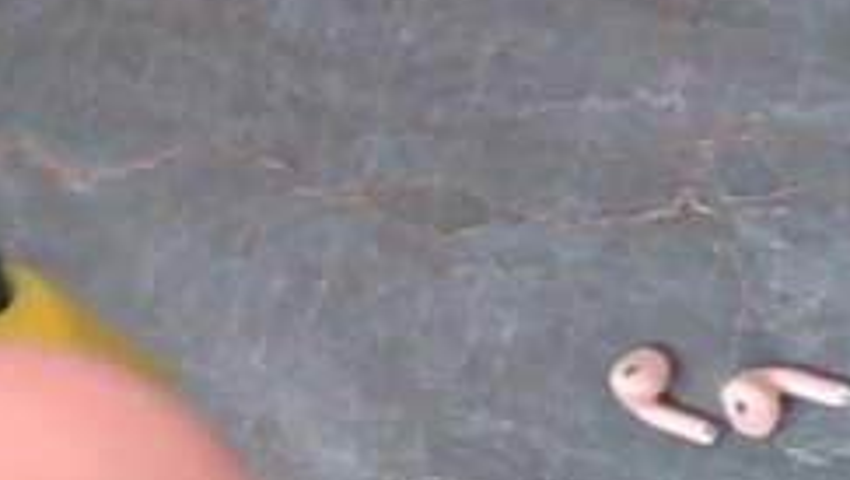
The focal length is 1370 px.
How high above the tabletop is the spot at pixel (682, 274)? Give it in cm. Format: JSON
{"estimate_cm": 0.0}
